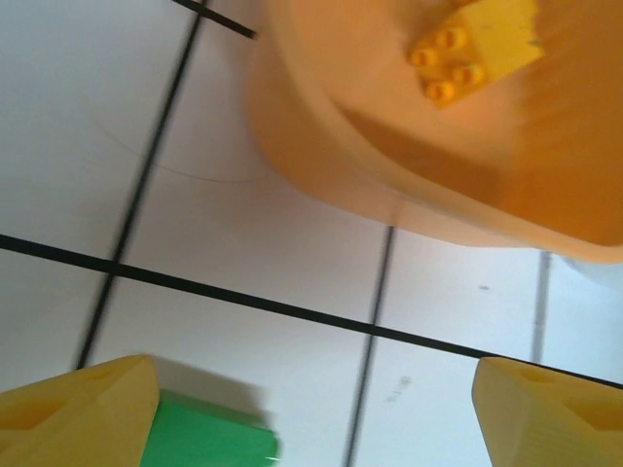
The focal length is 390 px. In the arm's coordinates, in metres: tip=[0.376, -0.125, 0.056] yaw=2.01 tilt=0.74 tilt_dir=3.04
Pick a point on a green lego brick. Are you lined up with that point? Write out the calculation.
Green lego brick: pixel (209, 438)
Going straight down, the gripper lands at: (256, 350)
Gap right in the picture ≈ -0.017 m
Gap up in the picture ≈ -0.025 m
Picture right, in the arm's axes = (cos(yaw), sin(yaw)) = (cos(2.01), sin(2.01)) = (-0.425, 0.905)
Picture up, in the arm's axes = (-sin(yaw), cos(yaw)) = (-0.905, -0.425)
Move = gap right × picture right + gap up × picture up = -0.017 × (-0.425, 0.905) + (-0.025) × (-0.905, -0.425) = (0.030, -0.005) m
New position = tip + move = (0.376, -0.125) + (0.030, -0.005) = (0.406, -0.130) m
Length of the move = √(0.030² + (-0.005)²) = 0.030 m
Lined up (within 0.02 m)? 0.030 ≥ 0.02, so no
